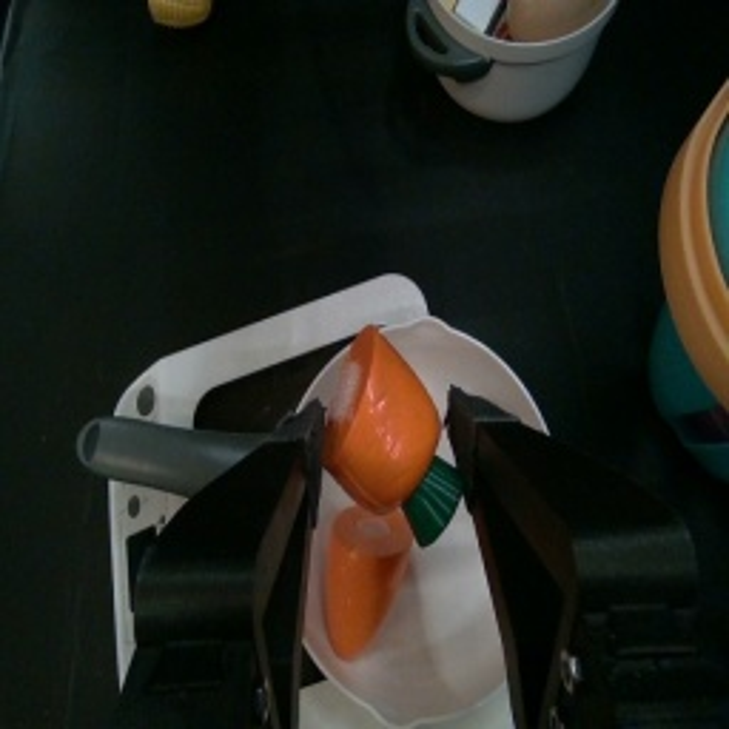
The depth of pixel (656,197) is 314 mm.
